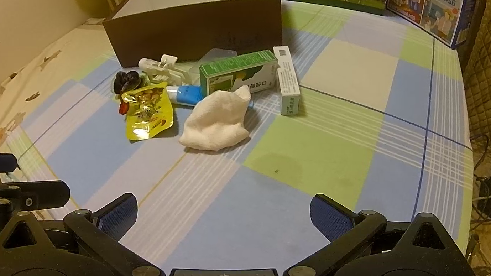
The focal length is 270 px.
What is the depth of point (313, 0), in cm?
60.9
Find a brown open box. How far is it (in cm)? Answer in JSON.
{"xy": [196, 28], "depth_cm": 45.6}
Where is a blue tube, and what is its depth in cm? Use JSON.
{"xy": [187, 94], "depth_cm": 41.3}
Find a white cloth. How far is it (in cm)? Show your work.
Pixel: (217, 121)
Opposite edges: (210, 94), (221, 149)
Size in the image = sqrt((221 - 210)**2 + (149 - 94)**2) = 56 px
Physical size ~ 7.2 cm
Distance = focal length * physical size / size in the image = 270 * 7.2 / 56 = 34.7 cm
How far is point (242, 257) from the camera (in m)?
0.256
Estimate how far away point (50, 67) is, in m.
1.280
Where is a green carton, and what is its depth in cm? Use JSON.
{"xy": [238, 71], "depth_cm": 37.3}
